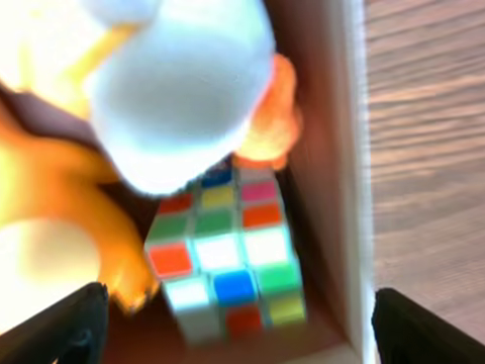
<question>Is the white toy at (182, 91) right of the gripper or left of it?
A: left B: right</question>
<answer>A</answer>
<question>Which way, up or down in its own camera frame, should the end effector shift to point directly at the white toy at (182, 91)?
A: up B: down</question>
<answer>A</answer>
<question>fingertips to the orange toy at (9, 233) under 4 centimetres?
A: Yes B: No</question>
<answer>B</answer>
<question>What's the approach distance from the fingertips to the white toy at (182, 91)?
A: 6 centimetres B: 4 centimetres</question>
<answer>B</answer>
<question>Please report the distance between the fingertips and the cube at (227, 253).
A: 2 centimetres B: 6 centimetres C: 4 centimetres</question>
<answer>C</answer>
